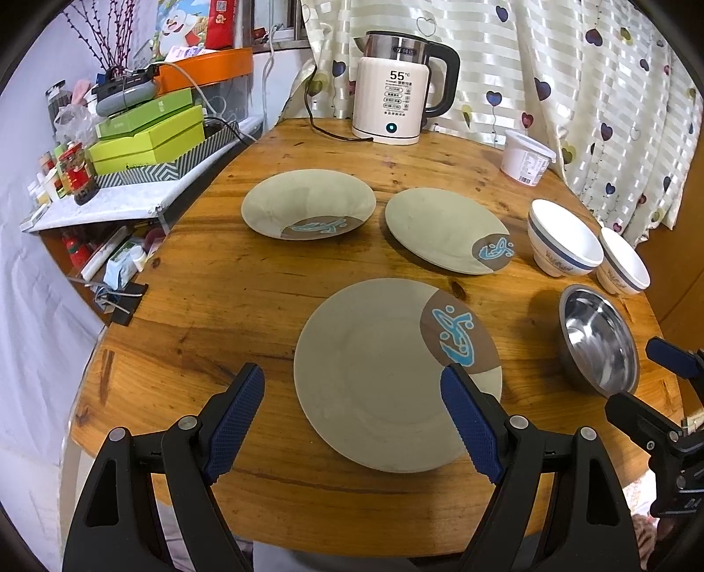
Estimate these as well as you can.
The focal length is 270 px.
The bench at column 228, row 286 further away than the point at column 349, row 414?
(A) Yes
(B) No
(A) Yes
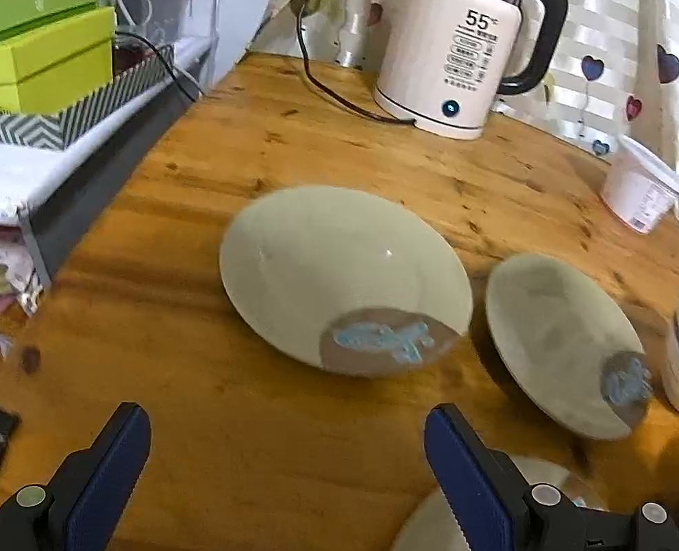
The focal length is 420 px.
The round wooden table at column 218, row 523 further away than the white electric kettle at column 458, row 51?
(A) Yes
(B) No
(B) No
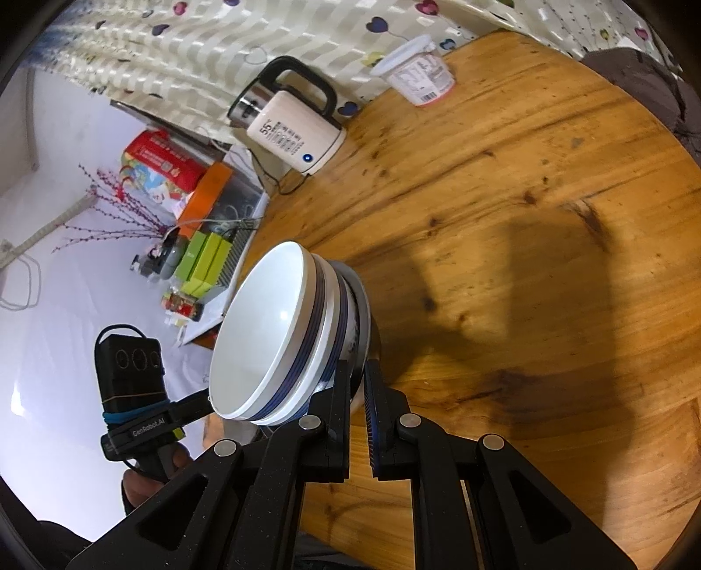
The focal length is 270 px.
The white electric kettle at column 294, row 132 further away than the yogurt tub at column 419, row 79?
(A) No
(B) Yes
(B) Yes
